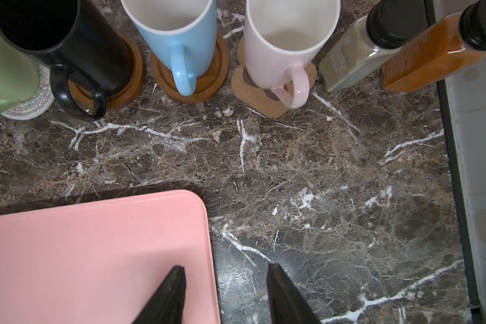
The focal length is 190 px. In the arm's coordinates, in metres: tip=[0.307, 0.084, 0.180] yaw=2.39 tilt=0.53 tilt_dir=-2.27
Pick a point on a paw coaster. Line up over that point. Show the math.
Paw coaster: pixel (267, 99)
Spot straight below the gripper: (227, 213)
Gap right in the picture: about 0.054 m
Gap up in the picture: about 0.149 m
Picture right, in the arm's axes = (cos(yaw), sin(yaw)) = (cos(2.39), sin(2.39)) = (-0.731, 0.683)
Picture up, in the arm's axes = (-sin(yaw), cos(yaw)) = (-0.683, -0.731)
Move = gap right * picture right + gap up * picture up = 0.054 * (-0.731, 0.683) + 0.149 * (-0.683, -0.731) = (-0.141, -0.072) m
Goal = tip + move = (0.307, 0.084) + (-0.141, -0.072) = (0.166, 0.012) m
Length of the move = sqrt((-0.141)^2 + (-0.072)^2) = 0.158 m
Lined up before the move (within 0.02 m)? 0.158 >= 0.02, so no
